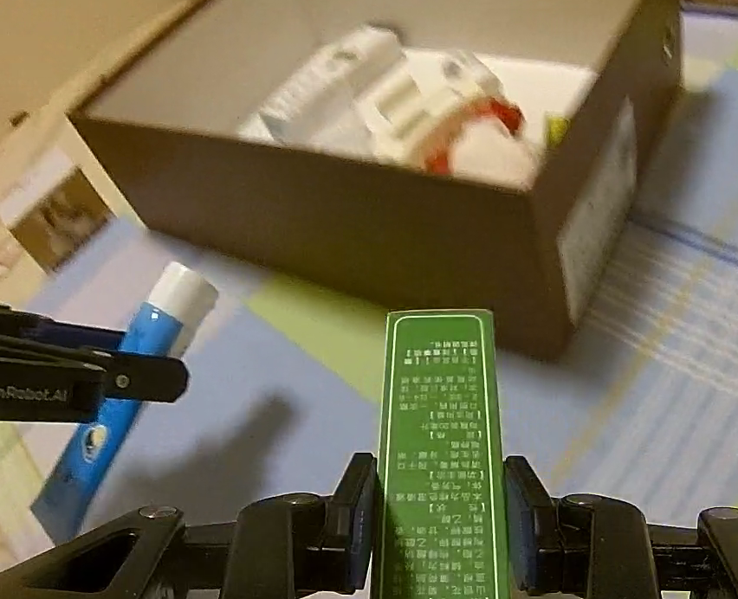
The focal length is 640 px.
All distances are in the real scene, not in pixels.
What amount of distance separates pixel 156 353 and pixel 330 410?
100 millimetres

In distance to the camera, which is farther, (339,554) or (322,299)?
(322,299)

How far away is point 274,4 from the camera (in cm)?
52.1

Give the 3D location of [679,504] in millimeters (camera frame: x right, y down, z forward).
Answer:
(129, 86, 240)

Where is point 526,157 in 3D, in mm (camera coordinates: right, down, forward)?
(79, -73, 319)

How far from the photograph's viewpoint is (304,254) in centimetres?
36.0

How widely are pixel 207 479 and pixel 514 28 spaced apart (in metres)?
0.372

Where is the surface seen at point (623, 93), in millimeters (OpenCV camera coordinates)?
(120, -100, 284)

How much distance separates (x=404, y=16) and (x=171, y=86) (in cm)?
19.4

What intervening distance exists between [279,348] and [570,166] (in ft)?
0.637

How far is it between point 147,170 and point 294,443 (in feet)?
0.651

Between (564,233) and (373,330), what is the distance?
13.0 centimetres

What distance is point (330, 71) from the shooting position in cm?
48.9

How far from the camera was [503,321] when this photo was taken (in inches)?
11.71

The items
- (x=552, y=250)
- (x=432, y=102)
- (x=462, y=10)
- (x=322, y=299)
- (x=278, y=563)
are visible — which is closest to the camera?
(x=278, y=563)

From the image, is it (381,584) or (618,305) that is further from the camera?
(618,305)

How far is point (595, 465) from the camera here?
10.42 inches

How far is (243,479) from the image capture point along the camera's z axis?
0.317 metres

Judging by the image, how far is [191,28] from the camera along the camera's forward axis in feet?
1.528

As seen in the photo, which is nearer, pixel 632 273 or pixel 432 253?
pixel 432 253

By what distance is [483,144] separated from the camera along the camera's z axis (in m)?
0.335

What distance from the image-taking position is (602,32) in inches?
15.82

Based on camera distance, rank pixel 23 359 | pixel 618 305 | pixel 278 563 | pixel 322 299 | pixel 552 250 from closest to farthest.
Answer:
pixel 278 563, pixel 23 359, pixel 552 250, pixel 618 305, pixel 322 299
